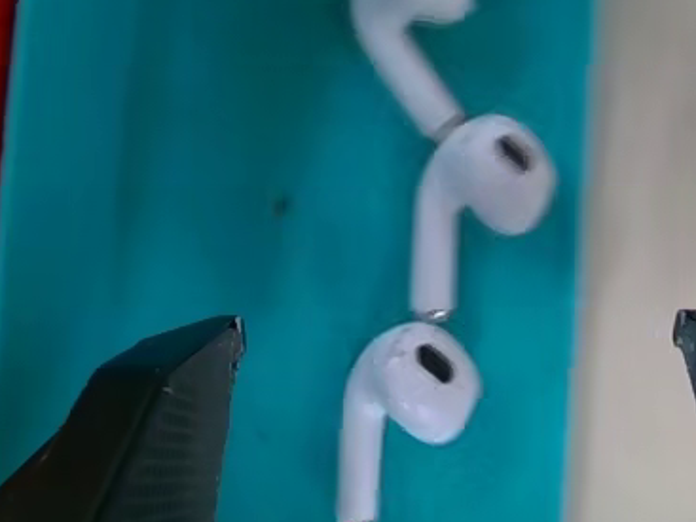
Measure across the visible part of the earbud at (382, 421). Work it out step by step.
True size: about 2.9 cm
Edge pixels: (340, 466), (456, 344)
Apparent size = sqrt((456 - 340)^2 + (466 - 344)^2) = 168 px
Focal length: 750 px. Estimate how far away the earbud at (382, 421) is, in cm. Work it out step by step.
Distance from the camera = focal length * true size / apparent size = 750 * 2.9 / 168 = 12.9 cm
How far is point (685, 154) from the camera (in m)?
0.14
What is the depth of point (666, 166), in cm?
14.5
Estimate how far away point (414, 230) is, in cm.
13.3
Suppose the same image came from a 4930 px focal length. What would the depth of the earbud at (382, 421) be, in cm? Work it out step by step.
Distance from the camera = focal length * true size / apparent size = 4930 * 2.9 / 168 = 85.1 cm
